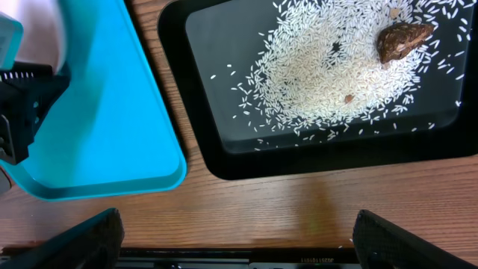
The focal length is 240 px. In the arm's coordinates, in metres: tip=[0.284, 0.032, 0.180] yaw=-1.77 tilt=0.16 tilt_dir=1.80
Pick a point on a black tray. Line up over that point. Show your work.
Black tray: pixel (226, 137)
Where the gripper would land: (264, 84)
Error right in the picture ~ -0.042 m
Error up in the picture ~ -0.070 m
Picture right, in the arm's axes = (cos(yaw), sin(yaw)) = (cos(-1.77), sin(-1.77)) = (-0.198, -0.980)
Picture up, in the arm's axes = (-sin(yaw), cos(yaw)) = (0.980, -0.198)
Move = error right * picture right + error up * picture up = -0.042 * (-0.198, -0.980) + (-0.070) * (0.980, -0.198) = (-0.060, 0.055) m
Goal = tip + move = (0.284, 0.032) + (-0.060, 0.055) = (0.224, 0.087) m
Length of the move = sqrt((-0.060)**2 + 0.055**2) = 0.081 m
Already lined up (within 0.02 m)? 0.081 >= 0.02, so no
